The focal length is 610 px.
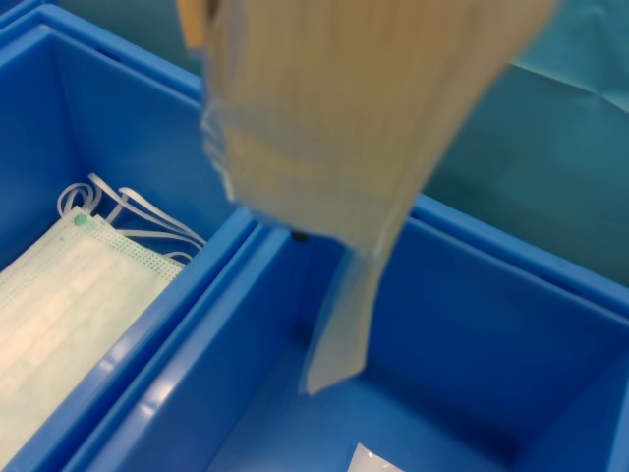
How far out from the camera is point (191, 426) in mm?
237

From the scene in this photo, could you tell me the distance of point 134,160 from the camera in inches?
13.08

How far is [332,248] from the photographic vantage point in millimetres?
293

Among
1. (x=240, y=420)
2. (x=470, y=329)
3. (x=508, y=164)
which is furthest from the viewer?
(x=508, y=164)

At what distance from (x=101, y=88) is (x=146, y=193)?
2.61 inches

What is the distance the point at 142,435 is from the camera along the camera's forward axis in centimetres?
19.1

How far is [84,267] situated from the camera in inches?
13.54

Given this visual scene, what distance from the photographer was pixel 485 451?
317mm

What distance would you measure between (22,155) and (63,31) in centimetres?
6.9

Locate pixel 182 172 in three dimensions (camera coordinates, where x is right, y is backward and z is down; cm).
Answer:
(-7.1, -31.9, -3.3)

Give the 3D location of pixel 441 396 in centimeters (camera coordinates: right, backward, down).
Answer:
(6.6, -32.3, 8.6)

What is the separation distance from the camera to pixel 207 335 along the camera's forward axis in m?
0.214

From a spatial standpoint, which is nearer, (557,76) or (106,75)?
(106,75)

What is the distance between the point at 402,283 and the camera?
281 mm

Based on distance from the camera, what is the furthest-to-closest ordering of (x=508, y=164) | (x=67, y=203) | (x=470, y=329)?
(x=508, y=164)
(x=67, y=203)
(x=470, y=329)

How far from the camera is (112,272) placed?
34.5 centimetres

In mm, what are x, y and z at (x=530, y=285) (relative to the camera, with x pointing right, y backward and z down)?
(84, -242, 20)

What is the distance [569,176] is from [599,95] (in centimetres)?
5.9

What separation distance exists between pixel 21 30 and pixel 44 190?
0.091 meters

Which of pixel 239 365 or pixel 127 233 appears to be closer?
pixel 239 365

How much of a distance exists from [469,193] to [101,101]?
0.878 ft

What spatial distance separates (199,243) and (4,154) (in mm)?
111

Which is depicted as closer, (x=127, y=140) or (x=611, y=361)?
(x=611, y=361)
